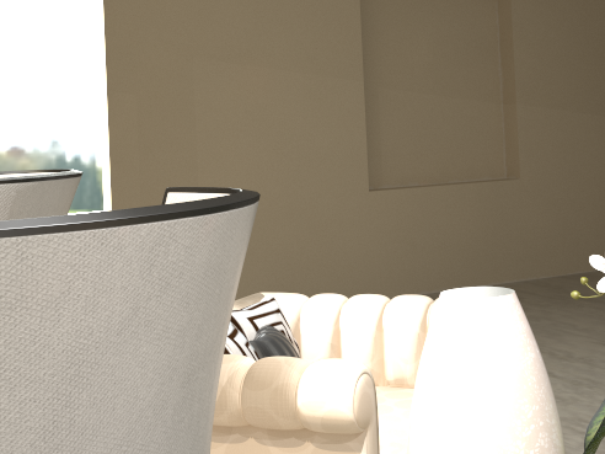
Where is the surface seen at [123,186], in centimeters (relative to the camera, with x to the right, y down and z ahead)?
(-89, -21, 552)

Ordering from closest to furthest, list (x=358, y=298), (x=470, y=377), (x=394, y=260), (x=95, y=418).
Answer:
(x=95, y=418), (x=470, y=377), (x=358, y=298), (x=394, y=260)

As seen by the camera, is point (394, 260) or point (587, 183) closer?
point (394, 260)

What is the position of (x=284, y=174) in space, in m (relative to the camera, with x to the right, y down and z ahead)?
(-0.09, -0.29, 5.87)

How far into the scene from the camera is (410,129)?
6.34 m

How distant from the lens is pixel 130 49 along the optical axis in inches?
216

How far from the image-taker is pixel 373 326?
2701mm

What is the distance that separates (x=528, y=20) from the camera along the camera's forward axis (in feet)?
21.2

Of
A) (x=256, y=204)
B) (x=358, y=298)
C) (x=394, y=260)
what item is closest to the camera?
(x=256, y=204)

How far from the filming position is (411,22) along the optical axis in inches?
248

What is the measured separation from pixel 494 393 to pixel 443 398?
0.08 metres

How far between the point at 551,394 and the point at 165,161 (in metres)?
4.04

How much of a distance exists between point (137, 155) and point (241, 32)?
2.80 feet

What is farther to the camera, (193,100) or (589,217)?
(589,217)

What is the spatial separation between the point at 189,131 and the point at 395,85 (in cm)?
133

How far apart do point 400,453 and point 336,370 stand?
0.90 ft

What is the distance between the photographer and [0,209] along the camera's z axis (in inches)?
50.0

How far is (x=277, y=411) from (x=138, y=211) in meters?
1.46

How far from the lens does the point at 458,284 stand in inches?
251

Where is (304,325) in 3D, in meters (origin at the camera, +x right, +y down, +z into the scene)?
(0.01, 0.24, 2.78)

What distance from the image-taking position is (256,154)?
5.80 meters

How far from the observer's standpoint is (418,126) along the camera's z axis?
636cm

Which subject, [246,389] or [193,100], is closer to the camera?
[246,389]
